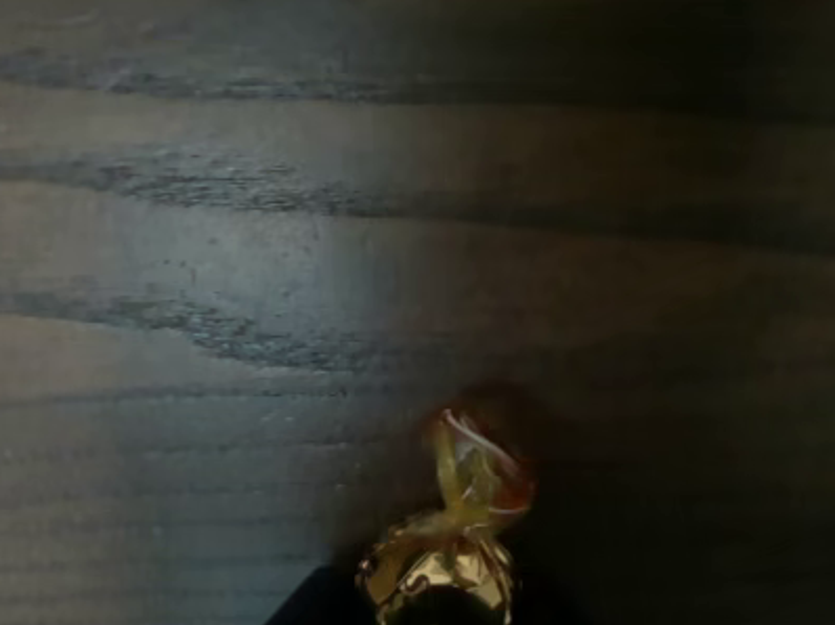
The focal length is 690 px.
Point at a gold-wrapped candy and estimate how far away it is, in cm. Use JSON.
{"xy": [435, 573], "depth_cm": 8.3}
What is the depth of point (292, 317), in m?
0.09
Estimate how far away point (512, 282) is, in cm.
8.8
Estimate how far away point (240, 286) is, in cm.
9.0
